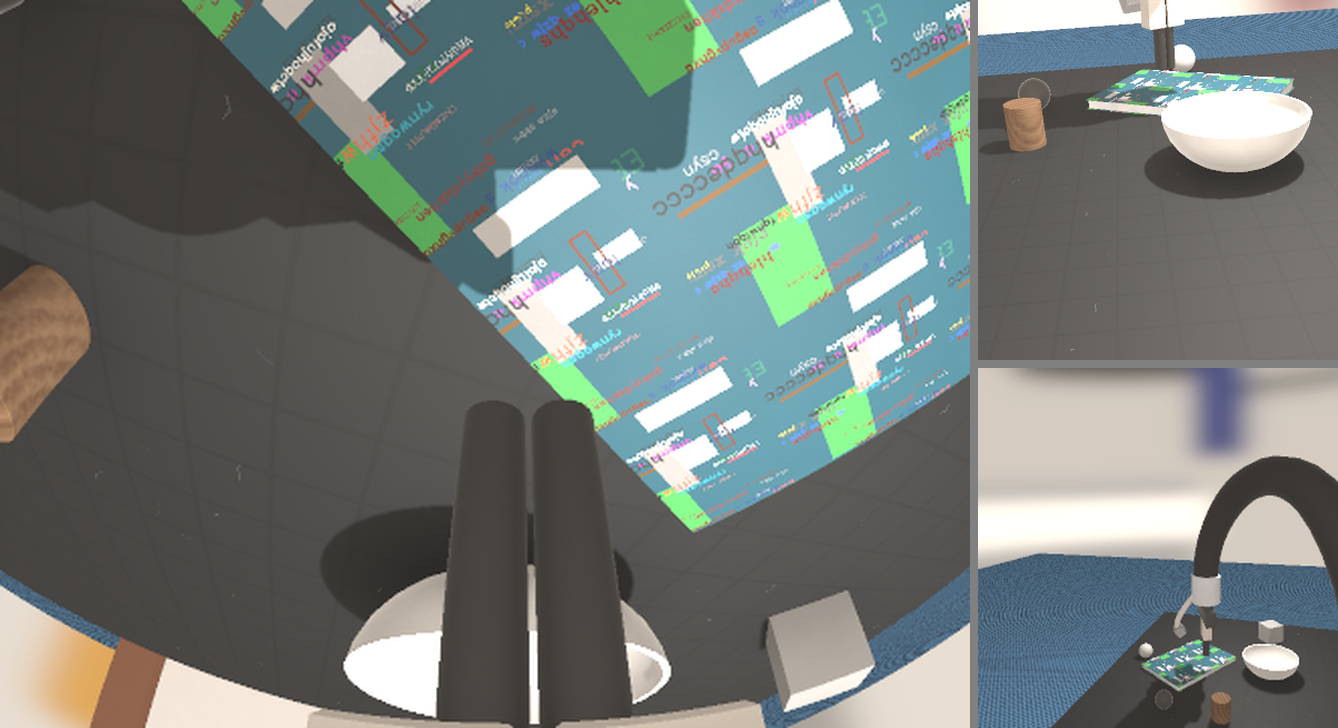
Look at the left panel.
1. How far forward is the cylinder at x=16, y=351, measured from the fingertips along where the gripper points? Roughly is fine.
2 cm.
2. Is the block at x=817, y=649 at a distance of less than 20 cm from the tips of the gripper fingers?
No.
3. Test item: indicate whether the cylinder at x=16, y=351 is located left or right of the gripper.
Left.
